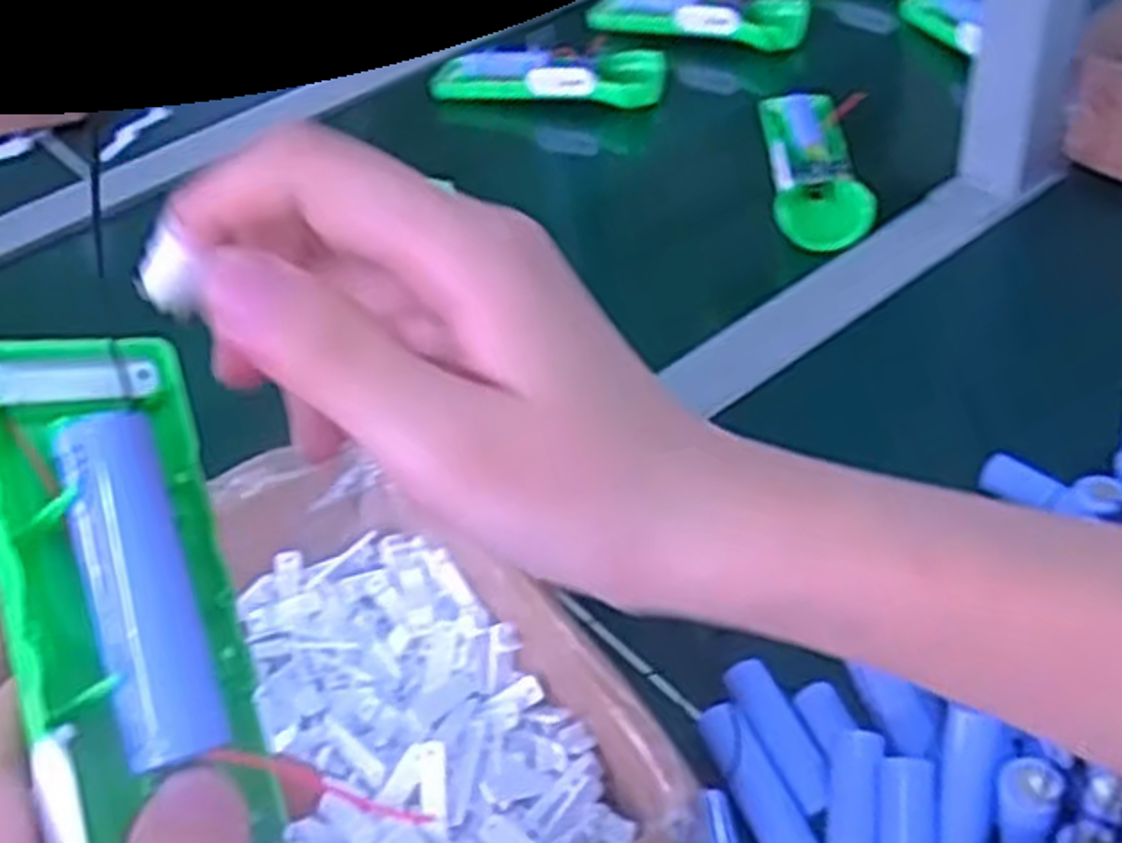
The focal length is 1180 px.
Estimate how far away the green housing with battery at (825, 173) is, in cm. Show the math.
Edges: (808, 93), (832, 253)
Actual span ≈ 9.9 cm
Apparent span = √((832 - 808)² + (253 - 93)²) = 162 px
Depth = focal length · actual span / apparent span = 1180 · 9.9 / 162 = 72.1 cm
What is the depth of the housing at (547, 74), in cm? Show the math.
Edges: (432, 76), (666, 79)
Actual span ≈ 17.0 cm
Apparent span = √((666 - 432)² + (79 - 76)²) = 234 px
Depth = focal length · actual span / apparent span = 1180 · 17.0 / 234 = 85.7 cm
